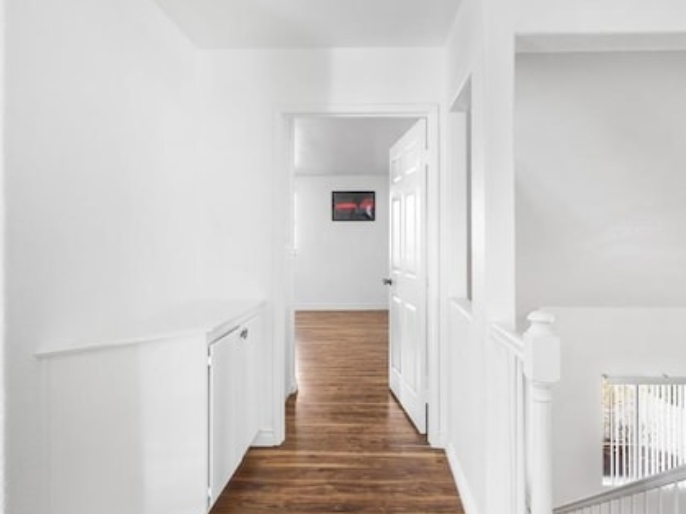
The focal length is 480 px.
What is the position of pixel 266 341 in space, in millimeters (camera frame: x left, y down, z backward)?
(448, 494, -2889)

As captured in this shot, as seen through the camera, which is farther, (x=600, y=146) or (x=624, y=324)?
(x=624, y=324)

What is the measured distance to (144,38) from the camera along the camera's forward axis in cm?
229

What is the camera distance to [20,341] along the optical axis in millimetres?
1560

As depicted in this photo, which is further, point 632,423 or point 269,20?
point 632,423

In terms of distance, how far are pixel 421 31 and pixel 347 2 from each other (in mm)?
499

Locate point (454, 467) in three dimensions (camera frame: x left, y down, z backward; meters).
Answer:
(-0.58, 1.09, -2.52)

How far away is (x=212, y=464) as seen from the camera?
6.81ft

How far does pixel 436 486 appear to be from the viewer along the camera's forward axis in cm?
242

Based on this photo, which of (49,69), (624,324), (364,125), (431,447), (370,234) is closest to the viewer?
(49,69)

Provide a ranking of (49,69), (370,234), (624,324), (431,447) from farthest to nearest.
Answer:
(370,234) > (624,324) > (431,447) > (49,69)

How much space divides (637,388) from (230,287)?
3148 millimetres

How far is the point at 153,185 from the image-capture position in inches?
96.3

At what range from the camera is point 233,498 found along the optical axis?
2366 millimetres

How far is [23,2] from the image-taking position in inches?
60.3

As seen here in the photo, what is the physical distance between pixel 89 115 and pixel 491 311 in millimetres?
1712

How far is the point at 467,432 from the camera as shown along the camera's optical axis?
226cm

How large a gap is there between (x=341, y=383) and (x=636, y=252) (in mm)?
2386

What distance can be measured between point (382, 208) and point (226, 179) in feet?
17.5

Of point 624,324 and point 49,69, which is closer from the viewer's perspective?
point 49,69

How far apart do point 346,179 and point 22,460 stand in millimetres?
6796

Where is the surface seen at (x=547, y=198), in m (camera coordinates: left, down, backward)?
(-1.14, -0.32, -2.61)

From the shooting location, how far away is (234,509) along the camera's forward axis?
2.27 m
